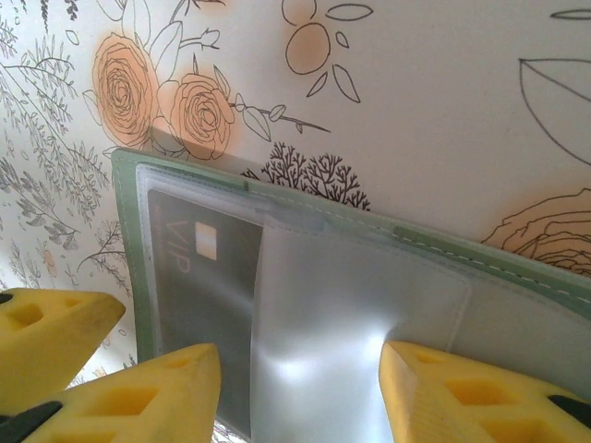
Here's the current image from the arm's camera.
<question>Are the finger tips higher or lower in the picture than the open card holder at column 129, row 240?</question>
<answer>Lower</answer>
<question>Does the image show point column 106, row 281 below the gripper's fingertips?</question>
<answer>No</answer>
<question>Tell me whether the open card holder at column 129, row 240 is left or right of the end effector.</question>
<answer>Left</answer>
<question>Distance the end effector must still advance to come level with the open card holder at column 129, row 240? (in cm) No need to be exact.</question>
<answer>5cm</answer>
